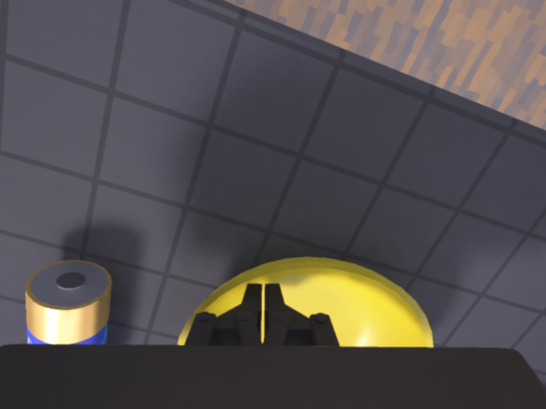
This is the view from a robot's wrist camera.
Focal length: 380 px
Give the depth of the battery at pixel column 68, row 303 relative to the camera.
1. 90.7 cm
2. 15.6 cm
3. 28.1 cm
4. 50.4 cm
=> 2.
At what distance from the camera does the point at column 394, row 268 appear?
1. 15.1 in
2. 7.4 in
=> 2.
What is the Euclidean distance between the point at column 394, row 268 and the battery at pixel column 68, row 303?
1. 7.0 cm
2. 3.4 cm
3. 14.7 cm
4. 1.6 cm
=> 3.
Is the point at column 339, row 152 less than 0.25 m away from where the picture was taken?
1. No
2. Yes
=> 2.
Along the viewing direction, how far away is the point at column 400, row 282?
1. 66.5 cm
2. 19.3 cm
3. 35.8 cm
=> 2.
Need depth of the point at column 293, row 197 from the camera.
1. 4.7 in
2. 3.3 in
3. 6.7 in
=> 3.
